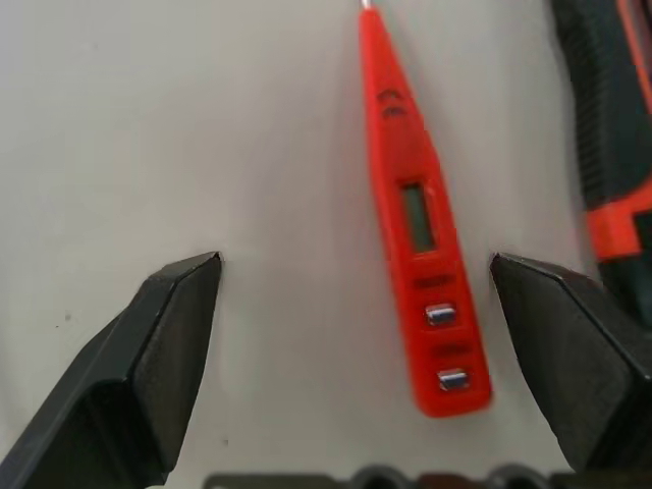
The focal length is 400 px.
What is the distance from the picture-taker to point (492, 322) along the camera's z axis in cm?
9.9

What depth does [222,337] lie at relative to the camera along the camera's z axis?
0.102 m

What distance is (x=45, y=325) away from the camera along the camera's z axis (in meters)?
0.103

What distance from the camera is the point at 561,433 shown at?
7.3 cm

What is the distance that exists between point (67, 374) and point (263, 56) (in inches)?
3.48

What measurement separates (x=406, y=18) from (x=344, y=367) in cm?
9.3

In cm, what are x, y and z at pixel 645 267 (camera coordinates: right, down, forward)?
(7.1, 0.5, 8.8)

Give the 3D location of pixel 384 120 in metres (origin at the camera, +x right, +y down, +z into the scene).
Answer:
(0.014, -0.030, 0.096)

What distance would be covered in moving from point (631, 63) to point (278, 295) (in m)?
0.101

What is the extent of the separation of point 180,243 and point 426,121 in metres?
0.071

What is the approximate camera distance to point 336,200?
10.3 cm

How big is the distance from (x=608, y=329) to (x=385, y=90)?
6.9cm

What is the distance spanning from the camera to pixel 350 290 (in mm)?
102

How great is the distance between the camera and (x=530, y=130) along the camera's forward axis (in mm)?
104

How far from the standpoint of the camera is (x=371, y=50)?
3.95 inches

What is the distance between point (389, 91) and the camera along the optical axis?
97mm

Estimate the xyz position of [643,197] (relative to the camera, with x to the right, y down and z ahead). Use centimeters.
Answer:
(7.2, -1.1, 9.0)
